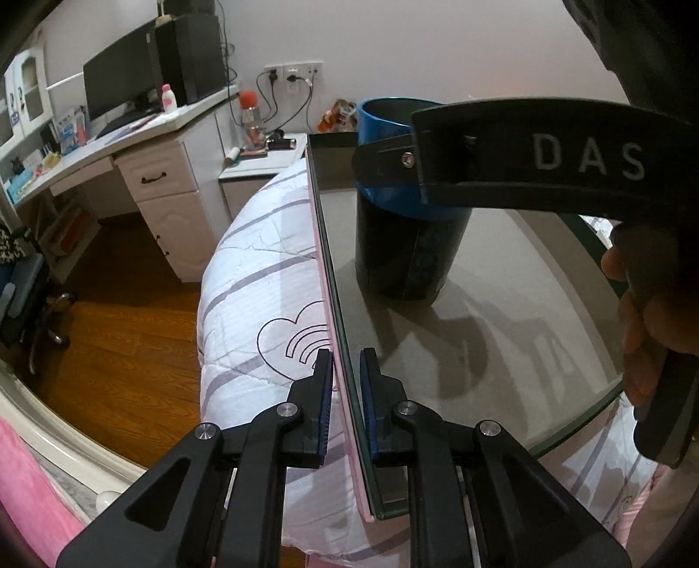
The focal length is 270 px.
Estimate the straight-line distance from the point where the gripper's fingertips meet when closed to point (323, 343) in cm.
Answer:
2.6

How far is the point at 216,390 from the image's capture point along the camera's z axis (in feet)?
0.464

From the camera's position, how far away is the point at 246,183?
2.847 feet

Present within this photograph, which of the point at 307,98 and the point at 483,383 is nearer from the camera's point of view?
the point at 483,383

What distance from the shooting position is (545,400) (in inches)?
4.76

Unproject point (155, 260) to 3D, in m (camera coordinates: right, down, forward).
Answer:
(-1.001, -0.143, 1.196)

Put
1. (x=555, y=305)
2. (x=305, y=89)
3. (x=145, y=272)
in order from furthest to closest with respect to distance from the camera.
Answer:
(x=145, y=272), (x=305, y=89), (x=555, y=305)

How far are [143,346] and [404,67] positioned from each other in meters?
1.581

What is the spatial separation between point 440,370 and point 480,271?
0.300ft

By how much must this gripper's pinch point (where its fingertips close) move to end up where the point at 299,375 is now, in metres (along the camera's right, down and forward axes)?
(-0.024, 0.014, 0.012)

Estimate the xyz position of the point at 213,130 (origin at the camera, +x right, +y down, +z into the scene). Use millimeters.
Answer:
(-457, -557, 761)

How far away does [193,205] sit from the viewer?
0.768 m

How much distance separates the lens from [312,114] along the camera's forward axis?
3.268 feet

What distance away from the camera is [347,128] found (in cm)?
94.8

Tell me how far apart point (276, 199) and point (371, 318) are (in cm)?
15.7

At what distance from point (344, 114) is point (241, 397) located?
108.8cm

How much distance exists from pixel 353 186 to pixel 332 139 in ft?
0.175

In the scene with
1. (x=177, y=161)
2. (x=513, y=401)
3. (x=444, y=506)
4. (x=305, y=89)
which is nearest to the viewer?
(x=444, y=506)

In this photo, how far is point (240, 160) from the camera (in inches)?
35.70

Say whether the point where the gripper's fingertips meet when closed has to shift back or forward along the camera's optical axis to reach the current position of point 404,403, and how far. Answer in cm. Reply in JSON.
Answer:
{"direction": "back", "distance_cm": 5.3}

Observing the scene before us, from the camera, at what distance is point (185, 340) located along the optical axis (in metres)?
0.919

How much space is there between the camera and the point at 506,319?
0.529 feet

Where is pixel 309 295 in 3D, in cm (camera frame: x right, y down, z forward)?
(-2.1, 0.5, 17.5)

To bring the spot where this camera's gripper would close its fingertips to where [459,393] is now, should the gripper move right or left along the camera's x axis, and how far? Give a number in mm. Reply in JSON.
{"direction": "right", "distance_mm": 66}

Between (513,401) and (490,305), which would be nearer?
(513,401)

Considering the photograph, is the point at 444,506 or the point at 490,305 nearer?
the point at 444,506

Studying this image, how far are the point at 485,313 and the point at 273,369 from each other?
0.465 ft
